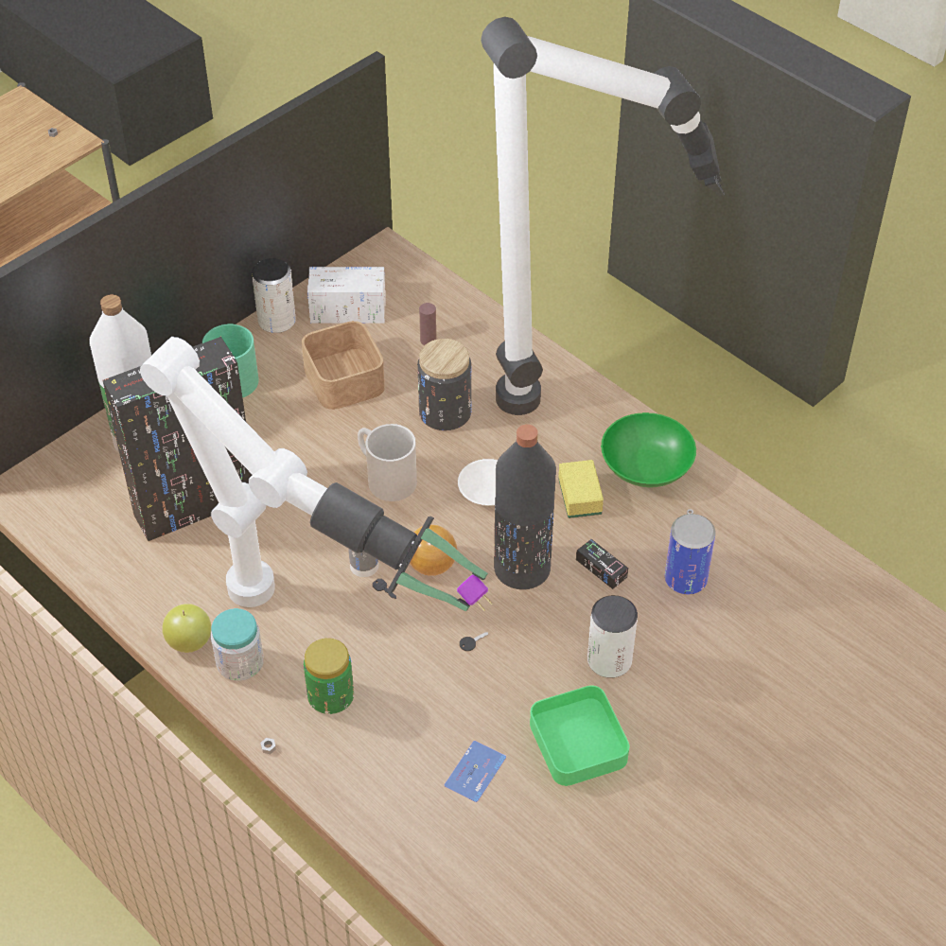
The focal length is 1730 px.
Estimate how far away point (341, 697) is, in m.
2.476
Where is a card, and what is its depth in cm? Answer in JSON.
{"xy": [475, 771], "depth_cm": 244.1}
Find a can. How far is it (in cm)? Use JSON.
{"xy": [273, 295], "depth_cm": 294.1}
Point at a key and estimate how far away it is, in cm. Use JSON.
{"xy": [470, 642], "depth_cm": 258.2}
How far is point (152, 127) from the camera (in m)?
4.412
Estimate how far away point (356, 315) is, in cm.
301.6
